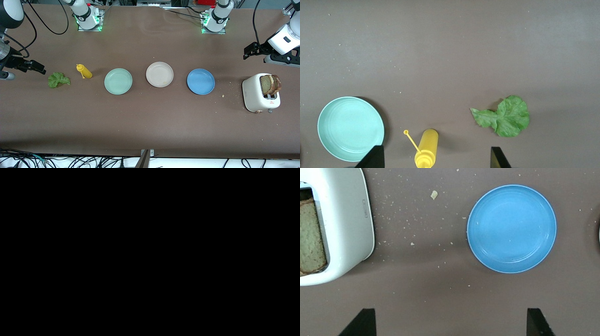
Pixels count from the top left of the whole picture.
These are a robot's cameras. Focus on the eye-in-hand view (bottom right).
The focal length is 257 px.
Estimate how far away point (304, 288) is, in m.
0.585
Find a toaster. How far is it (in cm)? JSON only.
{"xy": [347, 214], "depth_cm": 44.0}
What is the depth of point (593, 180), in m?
0.575
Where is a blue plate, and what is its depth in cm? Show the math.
Position in the image: (511, 229)
Opposite edges: (467, 229), (556, 229)
Apparent size = 556 - 467 = 89 px
Actual size ≈ 19.8 cm
Distance = focal length × actual size / apparent size = 257 × 19.8 / 89 = 57.2 cm
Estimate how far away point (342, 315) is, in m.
0.598
